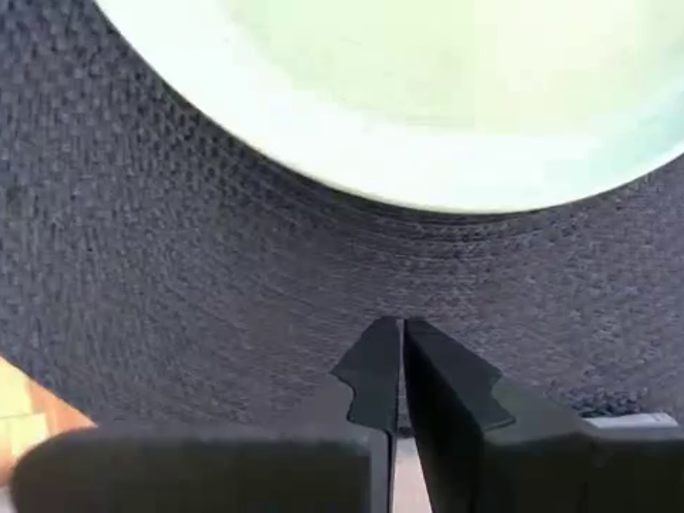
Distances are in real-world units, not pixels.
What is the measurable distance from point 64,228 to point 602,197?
16.6 cm

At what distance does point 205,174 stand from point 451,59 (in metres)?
0.078

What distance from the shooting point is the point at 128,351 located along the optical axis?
0.142m

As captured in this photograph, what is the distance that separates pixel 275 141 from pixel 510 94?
69mm

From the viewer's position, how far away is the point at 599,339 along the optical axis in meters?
0.154

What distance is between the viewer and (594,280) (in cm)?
15.1

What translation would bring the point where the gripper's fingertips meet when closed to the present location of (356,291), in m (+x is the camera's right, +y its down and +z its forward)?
(-0.011, -0.009, 0.036)

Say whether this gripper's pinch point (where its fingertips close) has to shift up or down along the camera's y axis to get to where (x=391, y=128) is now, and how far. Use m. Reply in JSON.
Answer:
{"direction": "up", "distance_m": 0.056}

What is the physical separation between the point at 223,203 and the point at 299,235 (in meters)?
0.024

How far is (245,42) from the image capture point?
0.126 metres

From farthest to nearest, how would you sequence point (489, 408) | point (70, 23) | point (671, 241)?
point (671, 241)
point (70, 23)
point (489, 408)

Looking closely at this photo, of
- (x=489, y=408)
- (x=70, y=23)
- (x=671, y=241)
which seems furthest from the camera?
(x=671, y=241)

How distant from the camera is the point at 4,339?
0.456 ft

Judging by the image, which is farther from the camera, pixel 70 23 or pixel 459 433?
pixel 70 23

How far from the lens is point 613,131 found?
0.132m

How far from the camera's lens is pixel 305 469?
0.034 metres

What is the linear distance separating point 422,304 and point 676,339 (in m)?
0.094

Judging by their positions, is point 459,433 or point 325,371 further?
point 325,371

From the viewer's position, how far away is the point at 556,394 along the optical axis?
15.5cm

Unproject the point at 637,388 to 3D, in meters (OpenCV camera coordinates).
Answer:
(0.105, 0.047, 0.157)

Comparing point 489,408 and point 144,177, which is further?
point 144,177

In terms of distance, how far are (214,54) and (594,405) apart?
16.5 cm

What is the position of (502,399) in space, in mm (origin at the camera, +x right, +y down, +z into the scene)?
(23, 21, 66)

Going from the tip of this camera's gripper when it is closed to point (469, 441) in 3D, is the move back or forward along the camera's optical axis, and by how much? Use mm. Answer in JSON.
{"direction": "back", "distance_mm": 47}

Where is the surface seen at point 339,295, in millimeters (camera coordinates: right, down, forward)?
(0, 12, 144)

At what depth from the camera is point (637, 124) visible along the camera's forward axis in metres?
0.131

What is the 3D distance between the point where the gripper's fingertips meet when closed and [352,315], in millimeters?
39
